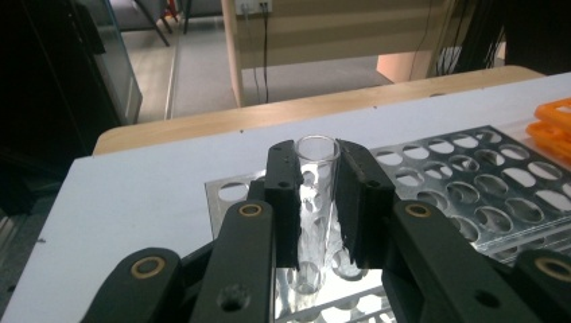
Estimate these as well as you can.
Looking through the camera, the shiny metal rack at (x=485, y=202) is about 178 mm away.
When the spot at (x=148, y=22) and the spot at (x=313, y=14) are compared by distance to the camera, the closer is the spot at (x=313, y=14).
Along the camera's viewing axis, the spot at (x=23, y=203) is 1195 mm out.
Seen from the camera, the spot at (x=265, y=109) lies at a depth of 473 mm.
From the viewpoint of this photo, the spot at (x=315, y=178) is 101 mm away.
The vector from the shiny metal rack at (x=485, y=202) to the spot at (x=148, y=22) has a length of 3504 mm.
